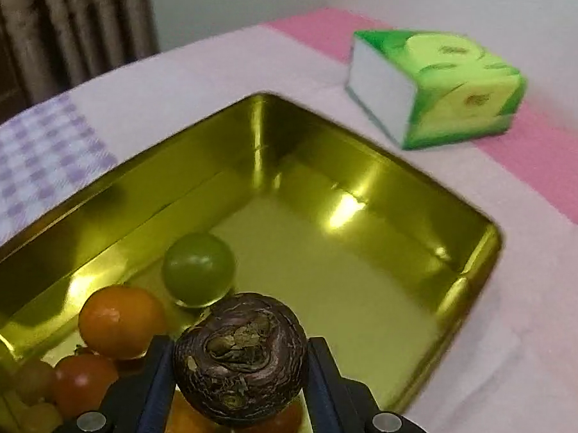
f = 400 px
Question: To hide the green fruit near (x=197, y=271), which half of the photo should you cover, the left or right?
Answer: left

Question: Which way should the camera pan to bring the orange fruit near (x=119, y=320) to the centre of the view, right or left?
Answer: left

